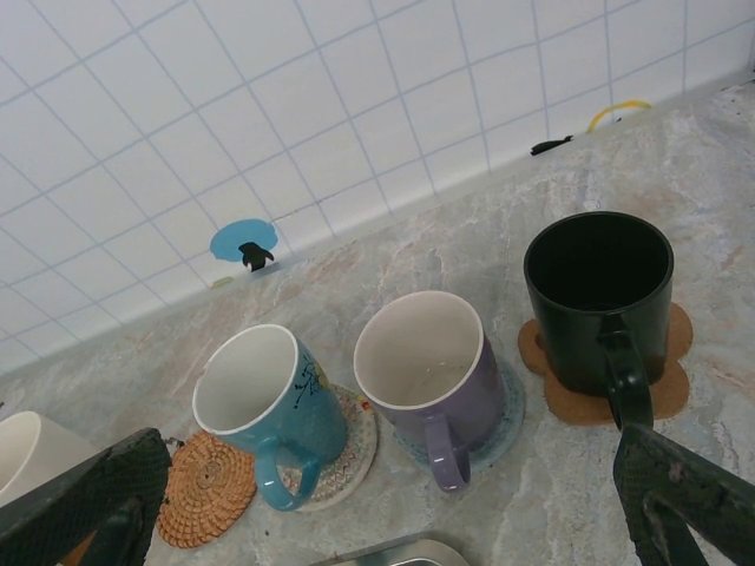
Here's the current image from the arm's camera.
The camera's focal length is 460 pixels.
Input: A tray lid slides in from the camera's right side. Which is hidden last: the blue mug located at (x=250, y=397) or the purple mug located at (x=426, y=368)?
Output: The blue mug
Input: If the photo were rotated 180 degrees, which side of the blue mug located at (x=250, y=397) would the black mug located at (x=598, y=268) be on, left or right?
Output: Left
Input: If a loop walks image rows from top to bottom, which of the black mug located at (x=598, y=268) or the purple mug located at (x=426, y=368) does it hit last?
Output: The purple mug
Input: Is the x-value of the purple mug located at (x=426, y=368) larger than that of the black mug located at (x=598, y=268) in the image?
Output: No
